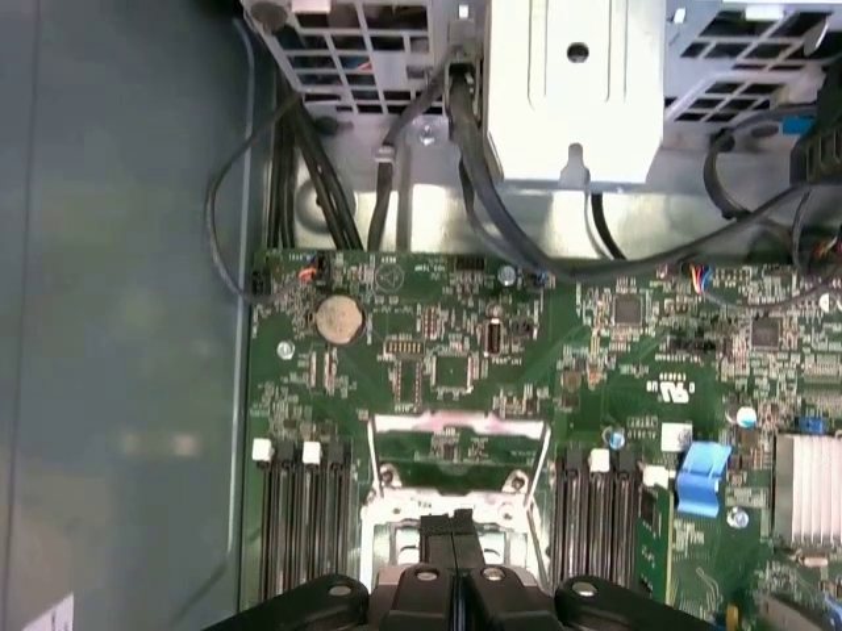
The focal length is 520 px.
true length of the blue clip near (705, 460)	31 millimeters
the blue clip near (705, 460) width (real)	17 millimeters
